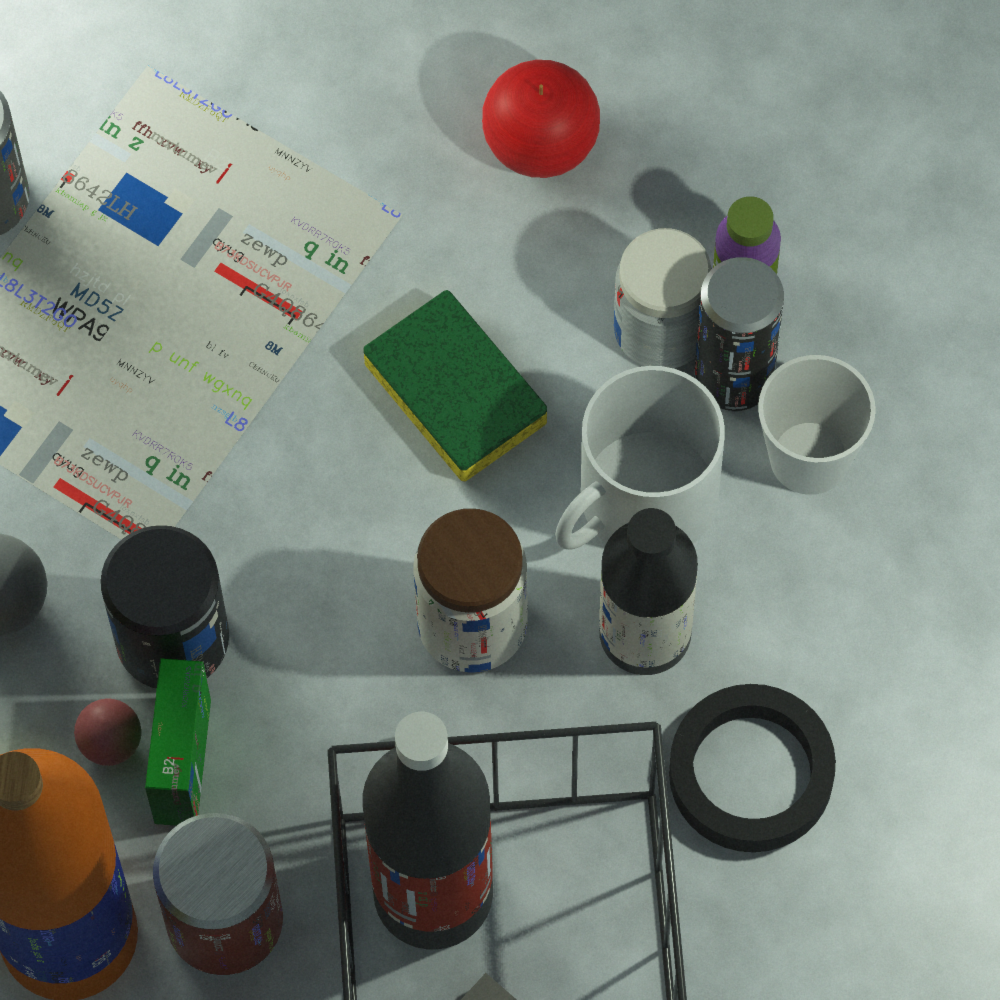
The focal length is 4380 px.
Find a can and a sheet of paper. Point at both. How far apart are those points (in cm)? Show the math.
Can: at (164, 601), depth ≈ 273.4 cm
Sheet of paper: at (166, 302), depth ≈ 293.3 cm
Gap across the image ≈ 19.6 cm
Depth gap = 293.3 - 273.4 = 19.9 cm
Distance = √(gap across the image² + depth gap²) = √(19.6² + 19.9²) = 27.9 cm
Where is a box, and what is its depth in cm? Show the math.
Position in the image: (178, 741)
Opposite edges: (169, 824), (187, 660)
Apparent size = √((187 - 169)² + (824 - 660)²) = 165 px
Actual size ≈ 10.9 cm
Depth = focal length · actual size / apparent size = 4380 · 10.9 / 165 = 289.3 cm
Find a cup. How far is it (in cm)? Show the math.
Position in the image: (815, 421)
Opposite edges: (804, 356), (835, 485)
Apparent size = √((835 - 804)² + (485 - 356)²) = 133 px
Actual size ≈ 9.0 cm
Depth = focal length · actual size / apparent size = 4380 · 9.0 / 133 = 296.4 cm
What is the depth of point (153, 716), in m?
2.745
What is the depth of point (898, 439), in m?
2.891
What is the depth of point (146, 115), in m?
2.986
